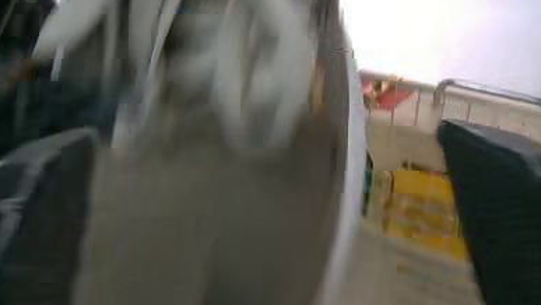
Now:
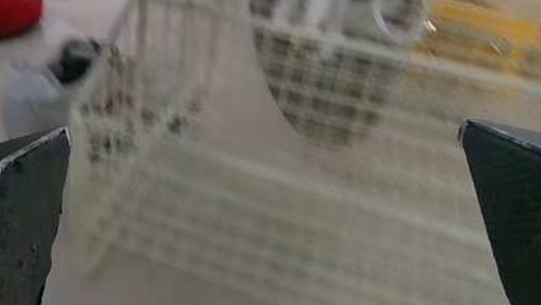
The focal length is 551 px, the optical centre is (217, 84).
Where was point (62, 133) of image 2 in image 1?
on the gripper
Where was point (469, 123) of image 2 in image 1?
on the gripper
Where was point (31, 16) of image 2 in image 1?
out of view
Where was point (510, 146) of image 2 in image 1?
on the gripper
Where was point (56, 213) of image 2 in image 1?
on the gripper
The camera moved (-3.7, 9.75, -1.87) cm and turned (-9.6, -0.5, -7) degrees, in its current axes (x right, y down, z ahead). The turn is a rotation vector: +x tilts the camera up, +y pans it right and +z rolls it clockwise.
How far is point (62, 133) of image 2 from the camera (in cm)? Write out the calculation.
In image 1: it moves with the camera, so can't triangulate
Depth by eye ≈ 9.9 cm
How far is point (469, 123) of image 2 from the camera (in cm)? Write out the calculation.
In image 1: it moves with the camera, so can't triangulate
Depth by eye ≈ 9.8 cm
